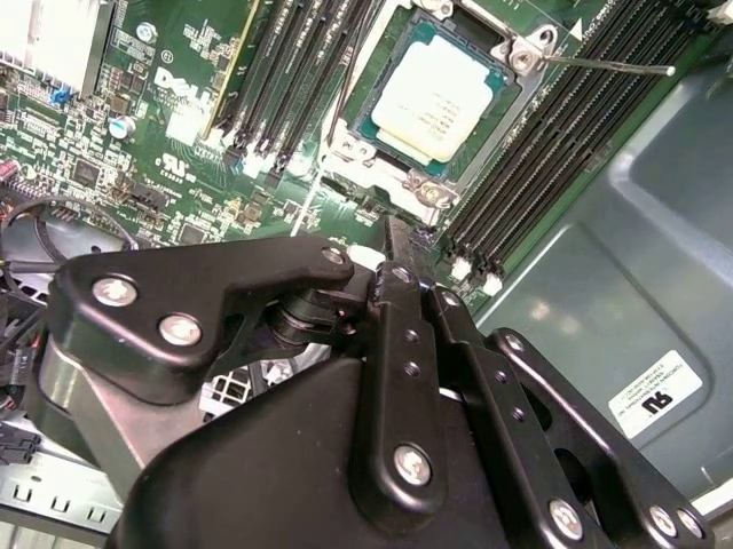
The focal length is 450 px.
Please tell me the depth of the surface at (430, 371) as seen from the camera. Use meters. 0.086 m.
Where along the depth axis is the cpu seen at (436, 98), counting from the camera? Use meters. 0.197 m.
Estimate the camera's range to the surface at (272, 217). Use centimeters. 23.8 cm.
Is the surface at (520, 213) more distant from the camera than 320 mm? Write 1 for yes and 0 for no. 0
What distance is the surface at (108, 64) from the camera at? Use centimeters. 19.9 cm.
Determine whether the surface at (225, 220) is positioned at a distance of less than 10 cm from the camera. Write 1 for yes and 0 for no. 0
